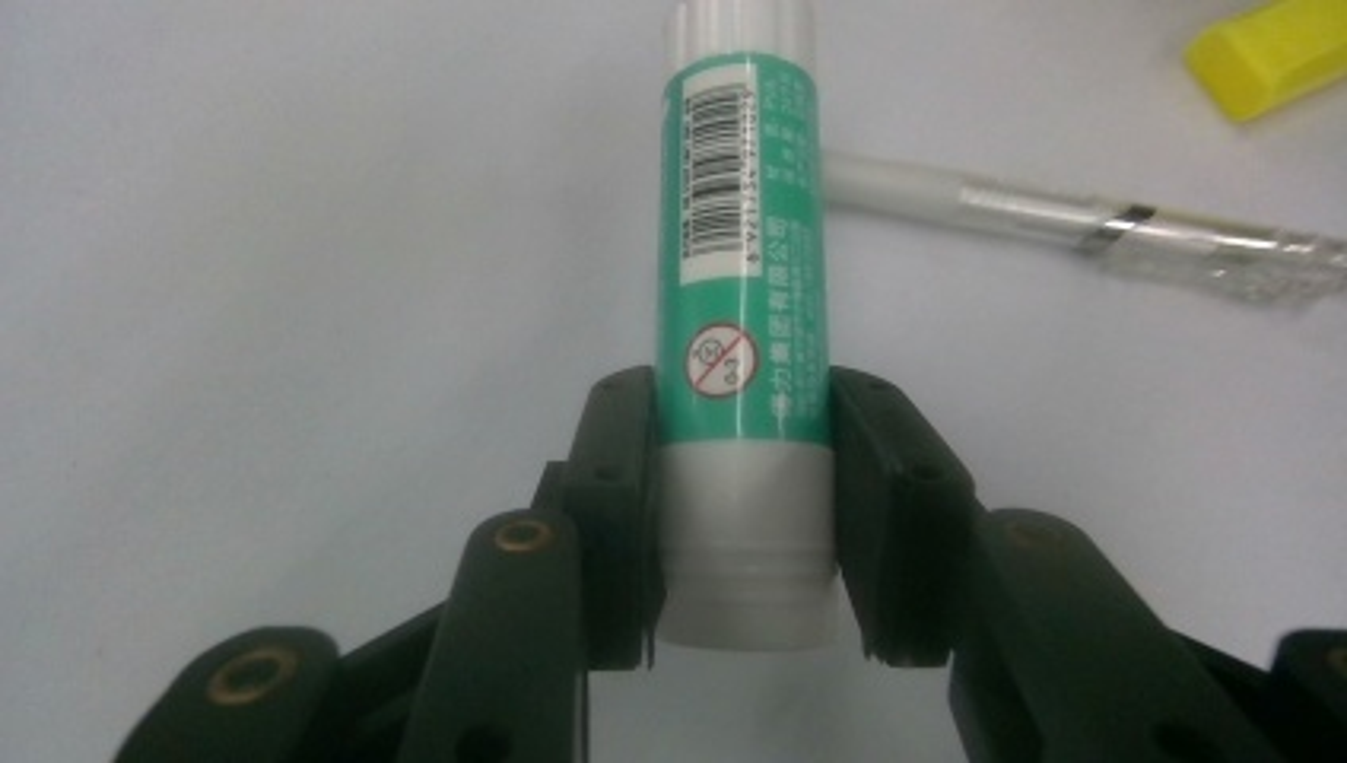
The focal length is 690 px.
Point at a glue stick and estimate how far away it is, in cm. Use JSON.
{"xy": [741, 319], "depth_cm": 7.8}
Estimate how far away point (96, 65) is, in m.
0.158
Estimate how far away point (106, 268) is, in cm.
14.5
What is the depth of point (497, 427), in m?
0.139
